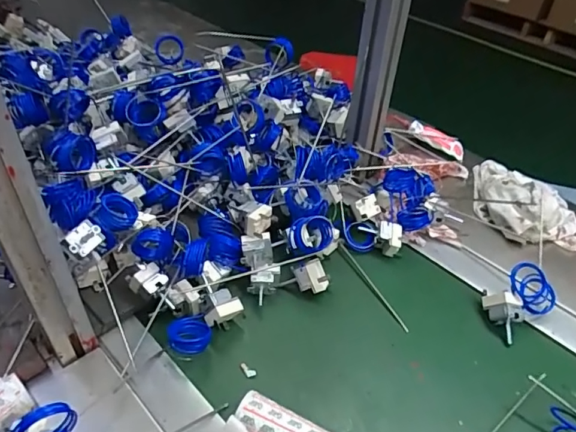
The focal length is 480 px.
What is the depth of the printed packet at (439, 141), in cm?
82.7
